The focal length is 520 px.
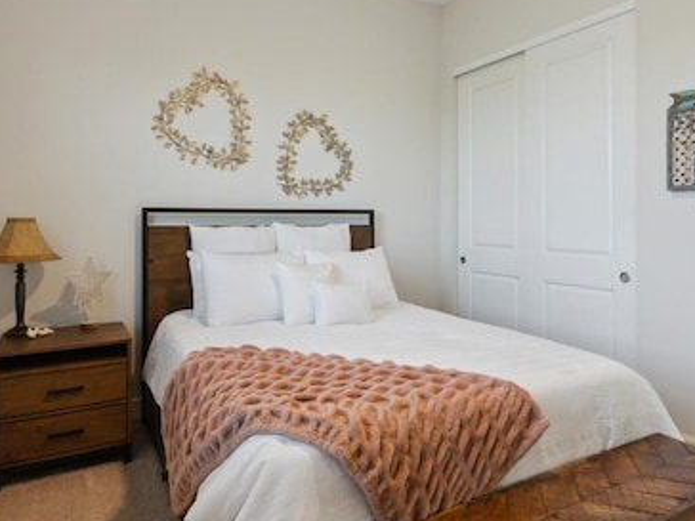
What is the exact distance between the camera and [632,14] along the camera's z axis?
2.71 metres

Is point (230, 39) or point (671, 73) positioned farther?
point (230, 39)

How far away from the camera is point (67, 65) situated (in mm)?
2704

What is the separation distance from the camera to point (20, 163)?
8.58ft

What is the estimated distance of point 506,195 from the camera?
3.49m

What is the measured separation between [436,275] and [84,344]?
99.4 inches

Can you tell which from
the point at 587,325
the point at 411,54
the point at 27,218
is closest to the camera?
the point at 27,218

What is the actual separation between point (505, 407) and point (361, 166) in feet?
7.88

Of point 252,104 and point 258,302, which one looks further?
point 252,104

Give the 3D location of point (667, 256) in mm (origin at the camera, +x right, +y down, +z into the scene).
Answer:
(1584, -25, 2624)

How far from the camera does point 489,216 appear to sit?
363cm

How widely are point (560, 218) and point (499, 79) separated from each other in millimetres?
1070

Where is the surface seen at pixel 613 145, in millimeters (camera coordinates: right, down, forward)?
(1440, -626, 2833)

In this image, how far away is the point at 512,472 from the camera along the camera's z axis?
1569 mm

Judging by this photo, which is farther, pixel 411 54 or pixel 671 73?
pixel 411 54

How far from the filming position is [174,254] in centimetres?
297

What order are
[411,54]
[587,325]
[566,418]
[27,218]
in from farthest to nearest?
[411,54]
[587,325]
[27,218]
[566,418]

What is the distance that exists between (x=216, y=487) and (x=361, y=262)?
6.11 feet

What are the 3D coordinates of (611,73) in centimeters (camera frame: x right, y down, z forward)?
(143, -102, 282)

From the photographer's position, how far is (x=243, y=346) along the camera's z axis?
2131 millimetres

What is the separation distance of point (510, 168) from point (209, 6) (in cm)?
216

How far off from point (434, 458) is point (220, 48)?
8.79 feet

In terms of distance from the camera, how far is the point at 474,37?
3.65 meters
